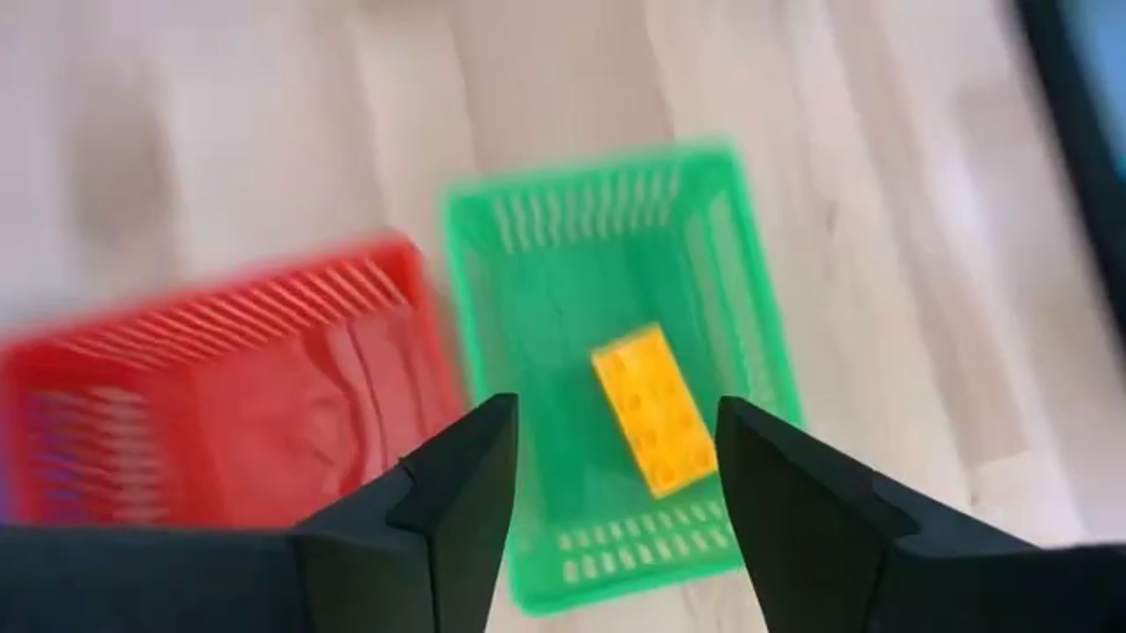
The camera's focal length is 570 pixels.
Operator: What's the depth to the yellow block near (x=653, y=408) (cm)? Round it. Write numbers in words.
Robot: Twenty-four centimetres.
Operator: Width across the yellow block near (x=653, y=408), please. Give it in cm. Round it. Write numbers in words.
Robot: Three centimetres.
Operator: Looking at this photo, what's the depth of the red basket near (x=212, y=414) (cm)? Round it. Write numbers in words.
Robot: Twenty-five centimetres.
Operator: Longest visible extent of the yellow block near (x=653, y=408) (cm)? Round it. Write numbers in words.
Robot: Seven centimetres.
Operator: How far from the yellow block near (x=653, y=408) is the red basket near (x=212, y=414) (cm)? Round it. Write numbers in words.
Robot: Nineteen centimetres.
